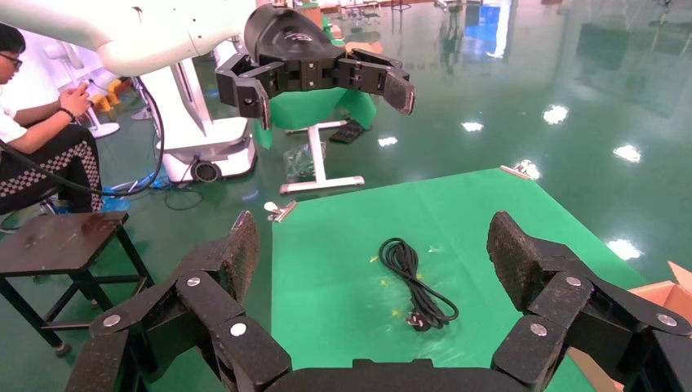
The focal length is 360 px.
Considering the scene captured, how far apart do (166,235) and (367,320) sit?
175.9cm

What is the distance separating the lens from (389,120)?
287.5 centimetres

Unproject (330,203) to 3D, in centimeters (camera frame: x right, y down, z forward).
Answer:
(-4.1, 0.8, 80.7)

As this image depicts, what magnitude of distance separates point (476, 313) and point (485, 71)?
129.43 inches

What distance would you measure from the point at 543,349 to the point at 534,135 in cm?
266.9

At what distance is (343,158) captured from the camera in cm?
249.0

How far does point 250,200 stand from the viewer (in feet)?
7.282

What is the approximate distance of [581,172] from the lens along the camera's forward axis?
2.049m

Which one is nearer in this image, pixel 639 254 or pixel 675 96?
pixel 639 254

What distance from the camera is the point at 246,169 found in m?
2.403

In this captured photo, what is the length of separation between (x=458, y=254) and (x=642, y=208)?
5.622ft

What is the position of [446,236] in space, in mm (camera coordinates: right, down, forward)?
(190, 70, 688)

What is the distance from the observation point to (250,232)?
13.5 cm

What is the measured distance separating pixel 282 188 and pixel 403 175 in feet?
2.475

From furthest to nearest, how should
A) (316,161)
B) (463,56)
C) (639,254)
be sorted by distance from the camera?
(463,56)
(316,161)
(639,254)

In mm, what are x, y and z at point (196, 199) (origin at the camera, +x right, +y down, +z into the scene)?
(-959, -3, 2237)

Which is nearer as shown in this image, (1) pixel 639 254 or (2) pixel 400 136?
(1) pixel 639 254

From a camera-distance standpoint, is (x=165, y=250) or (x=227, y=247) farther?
(x=165, y=250)

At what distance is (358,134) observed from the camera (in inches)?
109.36

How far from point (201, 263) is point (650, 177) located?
253.6 cm

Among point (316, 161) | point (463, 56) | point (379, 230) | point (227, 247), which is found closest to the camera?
point (227, 247)

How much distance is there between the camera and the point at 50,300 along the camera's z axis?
1.685 metres

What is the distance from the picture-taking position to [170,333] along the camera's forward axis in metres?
0.093
